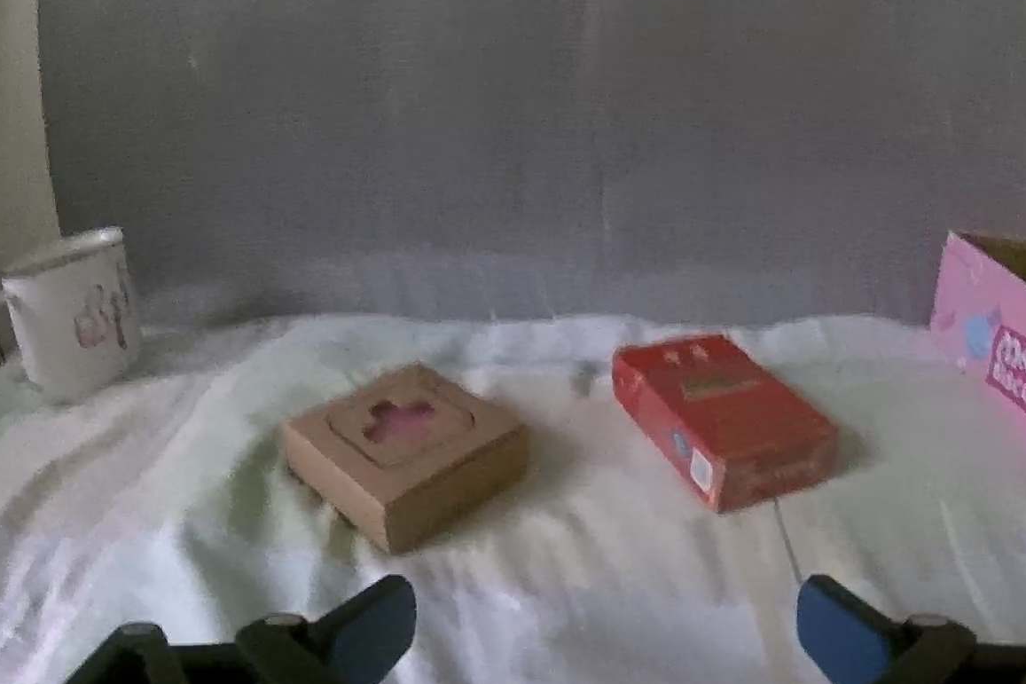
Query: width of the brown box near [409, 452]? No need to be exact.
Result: ~7 cm.
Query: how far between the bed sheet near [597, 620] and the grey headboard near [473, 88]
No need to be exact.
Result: ~31 cm.
